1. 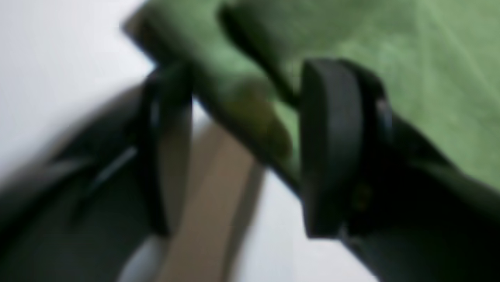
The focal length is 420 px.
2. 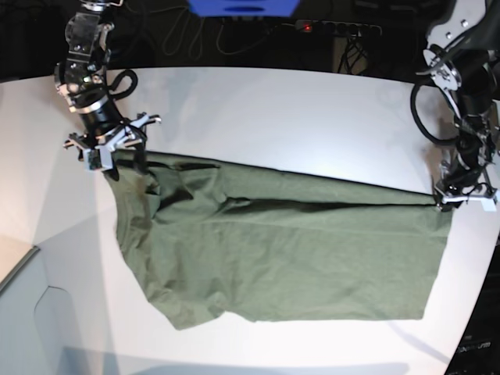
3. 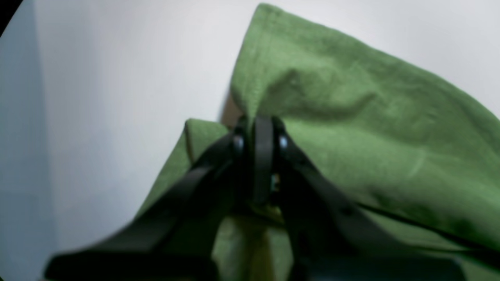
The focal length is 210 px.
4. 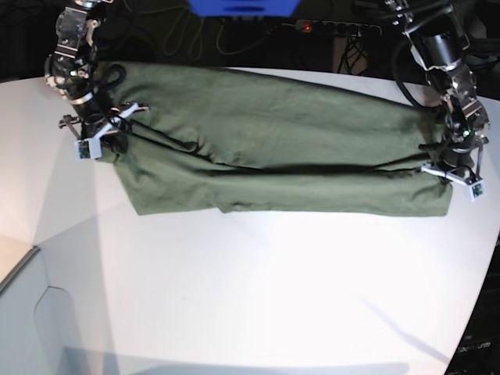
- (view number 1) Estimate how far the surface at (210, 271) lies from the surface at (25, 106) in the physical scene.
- The segment joining the surface at (25, 106) and the surface at (210, 271) has a length of 7.4 centimeters.
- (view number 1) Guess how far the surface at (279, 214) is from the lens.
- The camera's distance to the surface at (279, 214) comes out to 14.9 centimeters.
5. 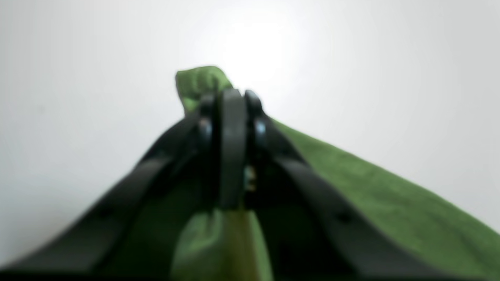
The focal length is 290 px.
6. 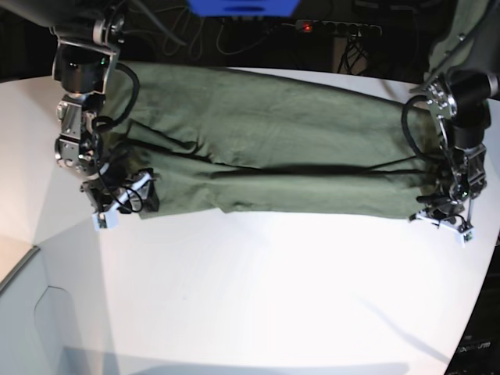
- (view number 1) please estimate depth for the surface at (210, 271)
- The distance from the camera to the surface at (210, 271) is 13.7 centimeters.
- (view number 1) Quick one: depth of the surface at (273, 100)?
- From where the picture was taken, the surface at (273, 100) is about 13.5 centimeters away.
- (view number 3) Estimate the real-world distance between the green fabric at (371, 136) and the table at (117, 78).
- As the crow flies, the green fabric at (371, 136) to the table at (117, 78) is 18.6 centimeters.
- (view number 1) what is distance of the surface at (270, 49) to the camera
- The z-distance from the camera to the surface at (270, 49) is 13.3 centimeters.
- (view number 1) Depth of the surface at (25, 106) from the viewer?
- The photo places the surface at (25, 106) at a depth of 11.7 centimeters.
